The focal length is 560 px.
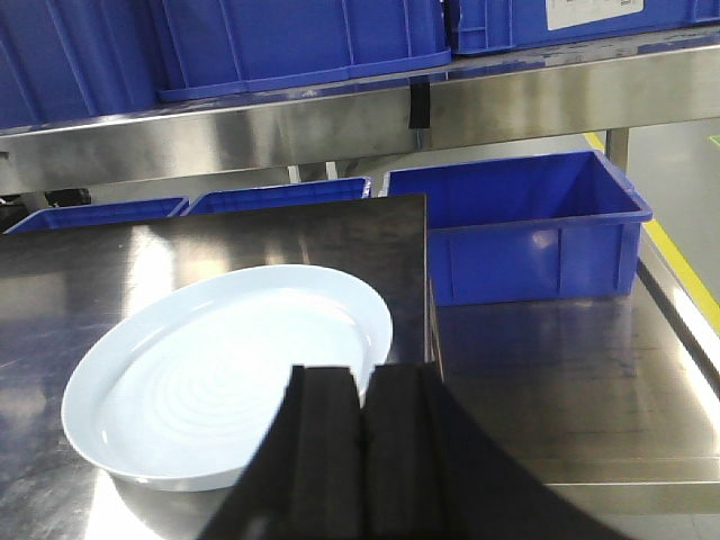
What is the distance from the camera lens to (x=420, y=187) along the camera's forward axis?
122.6cm

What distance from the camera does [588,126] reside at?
49.7cm

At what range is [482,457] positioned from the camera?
84 mm

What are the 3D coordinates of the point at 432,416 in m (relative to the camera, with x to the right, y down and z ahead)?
(0.013, 0.029, 0.096)

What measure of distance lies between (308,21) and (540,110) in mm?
277

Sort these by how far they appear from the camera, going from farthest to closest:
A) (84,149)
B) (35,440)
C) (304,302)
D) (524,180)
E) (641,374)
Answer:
(524,180) > (641,374) > (84,149) > (304,302) > (35,440)

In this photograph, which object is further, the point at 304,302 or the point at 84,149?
the point at 84,149

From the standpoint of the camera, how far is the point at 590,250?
1048 mm

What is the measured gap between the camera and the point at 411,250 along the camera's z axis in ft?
1.469

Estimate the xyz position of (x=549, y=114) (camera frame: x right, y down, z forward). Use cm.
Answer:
(16.7, -11.9, 49.2)

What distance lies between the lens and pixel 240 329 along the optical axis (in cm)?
37.6

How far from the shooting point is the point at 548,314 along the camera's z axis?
1032 mm

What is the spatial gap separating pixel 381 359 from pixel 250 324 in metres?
0.110

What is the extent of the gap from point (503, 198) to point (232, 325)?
95.3 centimetres

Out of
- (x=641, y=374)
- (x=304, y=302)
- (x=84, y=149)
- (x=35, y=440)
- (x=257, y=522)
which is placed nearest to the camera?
(x=257, y=522)

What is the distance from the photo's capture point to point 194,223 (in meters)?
0.584

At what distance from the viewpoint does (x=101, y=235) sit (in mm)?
600

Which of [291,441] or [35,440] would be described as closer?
[291,441]

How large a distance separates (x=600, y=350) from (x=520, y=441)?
0.813 feet

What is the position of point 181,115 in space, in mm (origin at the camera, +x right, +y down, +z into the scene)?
(-167, -128, 532)

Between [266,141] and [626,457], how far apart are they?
1.964 ft

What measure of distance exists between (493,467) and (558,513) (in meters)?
0.012
